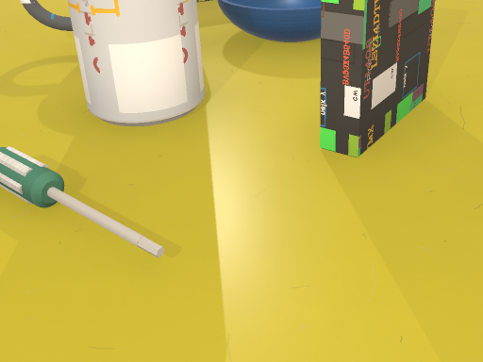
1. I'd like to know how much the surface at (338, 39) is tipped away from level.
90 degrees.
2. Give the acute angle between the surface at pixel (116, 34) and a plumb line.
0 degrees.
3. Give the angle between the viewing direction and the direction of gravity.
60 degrees.
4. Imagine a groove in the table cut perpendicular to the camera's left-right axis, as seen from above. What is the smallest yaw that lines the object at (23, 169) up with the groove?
46 degrees.
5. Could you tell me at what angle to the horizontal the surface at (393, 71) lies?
90 degrees.
